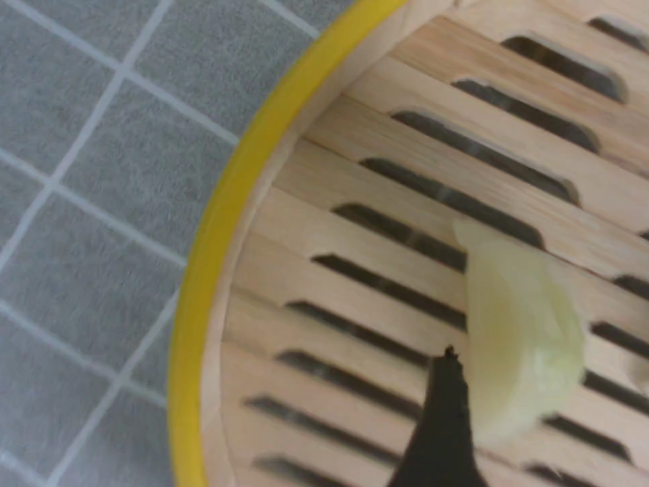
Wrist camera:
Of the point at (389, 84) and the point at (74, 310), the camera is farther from the point at (74, 310).
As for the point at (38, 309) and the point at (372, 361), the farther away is the point at (38, 309).
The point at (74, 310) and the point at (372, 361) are 9.2cm apart.
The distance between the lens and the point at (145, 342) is 18.6cm.
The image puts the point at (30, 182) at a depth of 18.4cm.
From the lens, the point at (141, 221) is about 18.3cm away.
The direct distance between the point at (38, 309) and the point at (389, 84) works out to 12.1cm.
